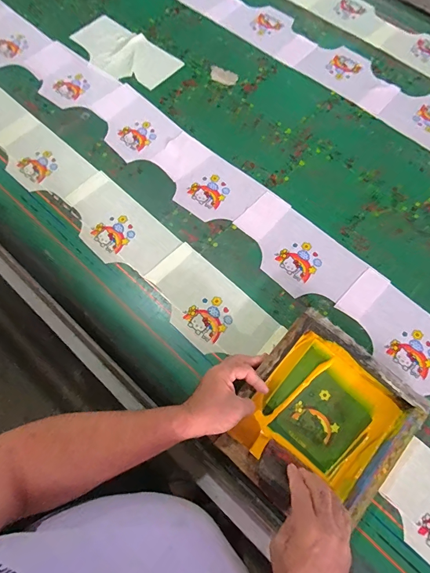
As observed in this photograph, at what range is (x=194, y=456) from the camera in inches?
21.56

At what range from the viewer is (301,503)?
414mm

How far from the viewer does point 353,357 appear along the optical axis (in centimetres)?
58.0

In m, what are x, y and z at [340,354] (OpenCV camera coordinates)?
(0.221, 0.121, 0.606)

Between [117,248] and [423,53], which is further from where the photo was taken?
[423,53]

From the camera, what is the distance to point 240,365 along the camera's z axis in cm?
52.7

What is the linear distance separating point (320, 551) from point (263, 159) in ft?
2.334

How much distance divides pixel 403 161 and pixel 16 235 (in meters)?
0.847

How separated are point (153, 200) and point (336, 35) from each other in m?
0.672

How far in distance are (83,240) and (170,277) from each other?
195 mm

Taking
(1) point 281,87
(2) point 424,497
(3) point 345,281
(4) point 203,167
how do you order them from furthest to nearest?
(1) point 281,87 > (4) point 203,167 > (3) point 345,281 > (2) point 424,497

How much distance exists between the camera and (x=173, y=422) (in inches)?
18.25

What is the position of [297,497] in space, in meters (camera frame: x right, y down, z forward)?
(0.104, 0.267, 0.422)

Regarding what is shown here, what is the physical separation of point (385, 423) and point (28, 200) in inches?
31.80

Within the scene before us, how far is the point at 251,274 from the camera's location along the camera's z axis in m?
0.680

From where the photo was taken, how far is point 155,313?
25.33 inches

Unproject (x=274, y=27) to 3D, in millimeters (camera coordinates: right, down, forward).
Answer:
(159, -686, 968)

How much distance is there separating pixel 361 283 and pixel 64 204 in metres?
0.625

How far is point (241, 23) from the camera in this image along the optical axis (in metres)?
0.970

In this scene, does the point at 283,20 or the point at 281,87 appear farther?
the point at 283,20

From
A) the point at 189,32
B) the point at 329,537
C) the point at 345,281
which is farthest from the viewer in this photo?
the point at 189,32

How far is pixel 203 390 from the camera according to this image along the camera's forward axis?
0.505m

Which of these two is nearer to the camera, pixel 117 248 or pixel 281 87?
pixel 117 248
